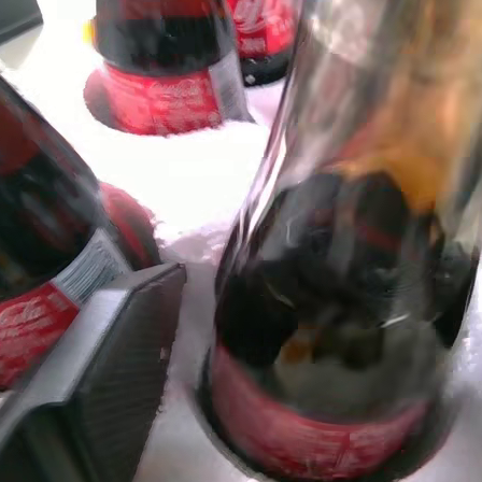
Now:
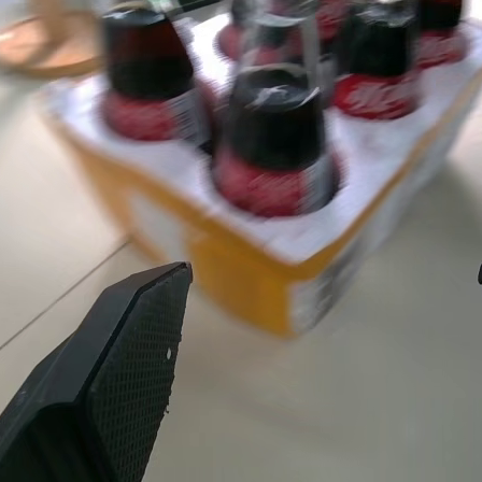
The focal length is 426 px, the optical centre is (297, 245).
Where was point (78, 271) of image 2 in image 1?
out of view
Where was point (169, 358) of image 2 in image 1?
on the gripper
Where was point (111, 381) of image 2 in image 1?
on the gripper
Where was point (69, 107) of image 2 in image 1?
out of view
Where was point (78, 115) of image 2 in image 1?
out of view
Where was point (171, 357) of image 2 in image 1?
on the gripper
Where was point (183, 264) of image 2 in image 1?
on the gripper
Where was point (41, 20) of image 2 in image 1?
out of view
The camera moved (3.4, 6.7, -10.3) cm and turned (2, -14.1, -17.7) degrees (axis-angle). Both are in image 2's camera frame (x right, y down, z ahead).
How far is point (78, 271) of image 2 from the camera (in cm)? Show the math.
In image 1: out of view, so can't triangulate
Depth ≈ 26.3 cm
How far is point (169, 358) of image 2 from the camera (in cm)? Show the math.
In image 1: it moves with the camera, so can't triangulate
Depth ≈ 8.6 cm
